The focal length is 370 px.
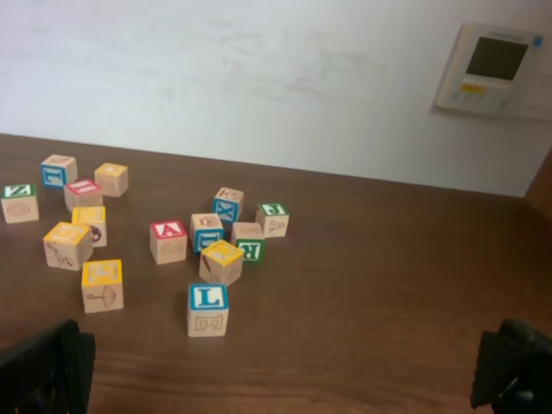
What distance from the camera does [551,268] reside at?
502 millimetres

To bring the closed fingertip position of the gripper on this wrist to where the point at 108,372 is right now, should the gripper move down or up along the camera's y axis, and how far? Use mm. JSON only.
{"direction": "down", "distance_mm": 83}

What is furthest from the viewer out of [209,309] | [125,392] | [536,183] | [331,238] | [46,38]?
[536,183]

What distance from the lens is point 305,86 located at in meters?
0.59

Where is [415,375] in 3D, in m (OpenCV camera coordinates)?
(0.114, 0.138, 0.308)

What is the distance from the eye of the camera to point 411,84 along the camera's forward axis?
608 mm

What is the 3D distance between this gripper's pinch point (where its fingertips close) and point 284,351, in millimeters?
227

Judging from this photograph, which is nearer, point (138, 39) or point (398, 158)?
point (138, 39)

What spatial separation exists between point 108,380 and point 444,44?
0.63 meters

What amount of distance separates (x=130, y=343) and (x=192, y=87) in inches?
16.21

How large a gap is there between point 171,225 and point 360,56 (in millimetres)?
401

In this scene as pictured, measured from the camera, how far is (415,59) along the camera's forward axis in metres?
0.59

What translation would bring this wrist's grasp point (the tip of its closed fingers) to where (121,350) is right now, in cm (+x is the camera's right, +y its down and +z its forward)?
(-11.5, 7.4, 18.5)

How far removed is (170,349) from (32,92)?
488mm

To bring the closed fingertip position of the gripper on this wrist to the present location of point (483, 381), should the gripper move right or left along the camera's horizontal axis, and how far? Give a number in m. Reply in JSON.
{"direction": "right", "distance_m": 0.053}

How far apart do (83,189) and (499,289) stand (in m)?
0.49

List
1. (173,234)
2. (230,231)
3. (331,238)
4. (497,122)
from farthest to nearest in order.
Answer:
(497,122) > (331,238) > (230,231) > (173,234)

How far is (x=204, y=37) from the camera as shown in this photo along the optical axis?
544mm

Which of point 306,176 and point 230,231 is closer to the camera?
point 230,231

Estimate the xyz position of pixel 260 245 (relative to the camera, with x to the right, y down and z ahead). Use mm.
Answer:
(-17, 40, 393)

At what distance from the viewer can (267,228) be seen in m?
0.44

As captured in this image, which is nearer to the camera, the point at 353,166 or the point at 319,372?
the point at 319,372

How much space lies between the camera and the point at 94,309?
0.997 feet

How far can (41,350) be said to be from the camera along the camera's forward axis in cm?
7.3

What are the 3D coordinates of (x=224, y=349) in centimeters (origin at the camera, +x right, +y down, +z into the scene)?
(-4.1, 11.4, 29.7)

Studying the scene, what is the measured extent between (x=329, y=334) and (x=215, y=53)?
1.419ft

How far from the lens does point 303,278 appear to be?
39.2cm
